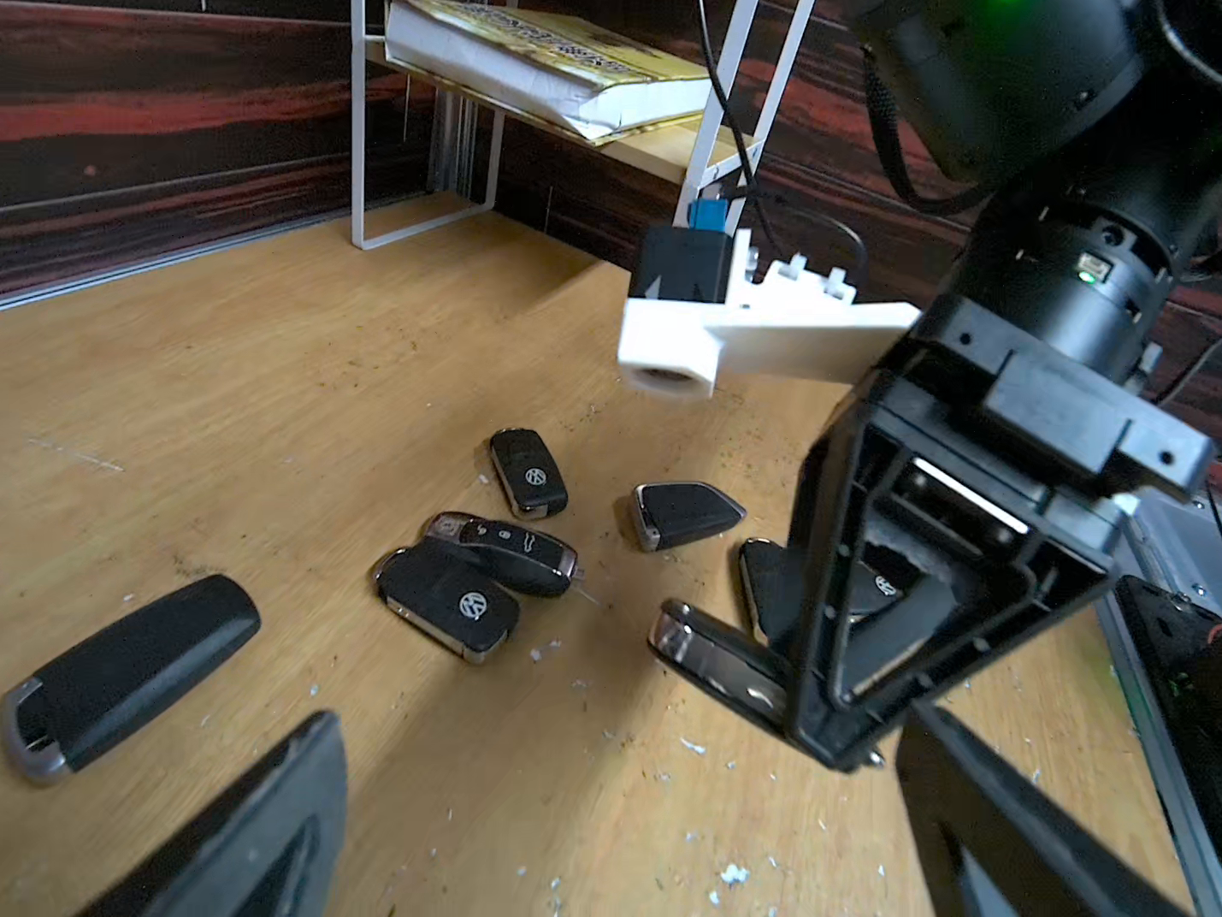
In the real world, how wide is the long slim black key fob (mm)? 40
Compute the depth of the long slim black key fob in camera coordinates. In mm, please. 207
